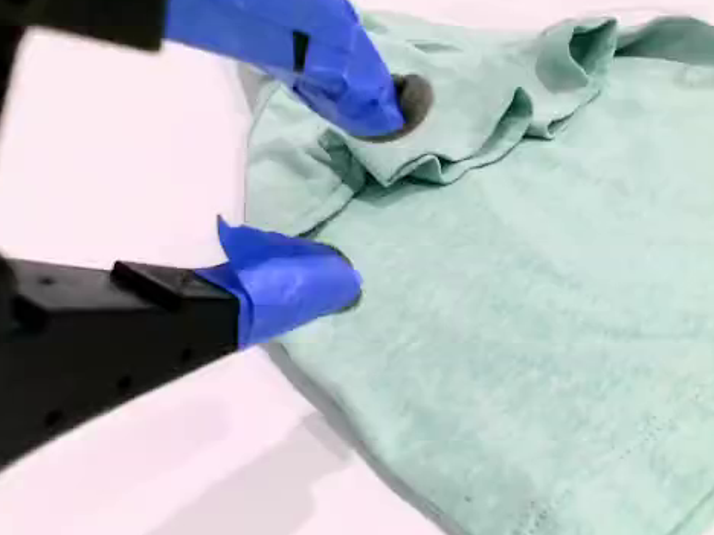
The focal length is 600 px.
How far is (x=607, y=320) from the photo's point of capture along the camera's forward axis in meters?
0.219

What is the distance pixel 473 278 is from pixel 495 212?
0.137 ft

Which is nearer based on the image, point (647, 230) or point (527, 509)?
point (527, 509)

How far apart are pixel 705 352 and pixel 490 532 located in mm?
105

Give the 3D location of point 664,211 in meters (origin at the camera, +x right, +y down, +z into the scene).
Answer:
(0.136, -0.025, 0.258)

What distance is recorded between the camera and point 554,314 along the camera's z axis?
0.734ft

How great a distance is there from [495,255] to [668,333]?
73mm

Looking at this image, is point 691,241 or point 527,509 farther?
point 691,241

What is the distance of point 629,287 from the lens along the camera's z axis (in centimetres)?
23.0

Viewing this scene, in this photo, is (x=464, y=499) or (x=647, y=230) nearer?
(x=464, y=499)

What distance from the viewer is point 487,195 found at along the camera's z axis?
0.273m

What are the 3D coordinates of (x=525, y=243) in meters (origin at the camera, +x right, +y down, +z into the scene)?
(0.072, -0.010, 0.252)

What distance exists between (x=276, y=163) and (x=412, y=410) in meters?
0.158

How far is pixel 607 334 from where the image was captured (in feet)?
0.704

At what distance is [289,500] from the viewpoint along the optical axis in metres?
0.184

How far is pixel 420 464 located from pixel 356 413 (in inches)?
1.14

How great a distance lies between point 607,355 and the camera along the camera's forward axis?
20.9 centimetres

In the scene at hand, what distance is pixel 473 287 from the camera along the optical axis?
23.5 cm

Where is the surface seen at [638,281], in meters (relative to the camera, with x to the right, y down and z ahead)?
(0.112, 0.005, 0.231)

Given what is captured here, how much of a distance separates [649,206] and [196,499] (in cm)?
21.9

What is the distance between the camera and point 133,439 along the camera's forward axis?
0.205m
